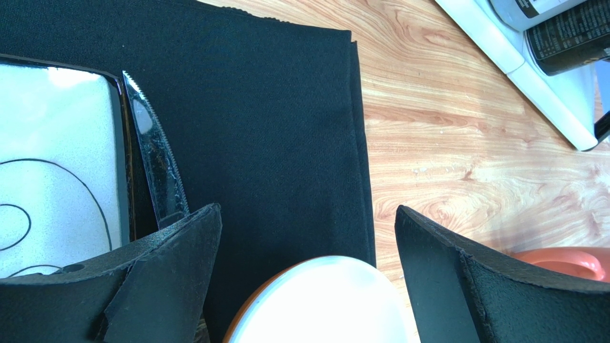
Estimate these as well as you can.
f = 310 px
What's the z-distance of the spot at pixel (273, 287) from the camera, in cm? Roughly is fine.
Roughly 14 cm
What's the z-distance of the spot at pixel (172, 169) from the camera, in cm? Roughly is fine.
Roughly 17 cm
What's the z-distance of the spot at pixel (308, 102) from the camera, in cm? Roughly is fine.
Roughly 22 cm
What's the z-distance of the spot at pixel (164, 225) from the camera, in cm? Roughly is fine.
Roughly 17 cm
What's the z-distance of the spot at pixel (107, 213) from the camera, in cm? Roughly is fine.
Roughly 14 cm
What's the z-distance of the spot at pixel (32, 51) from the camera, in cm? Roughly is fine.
Roughly 15 cm
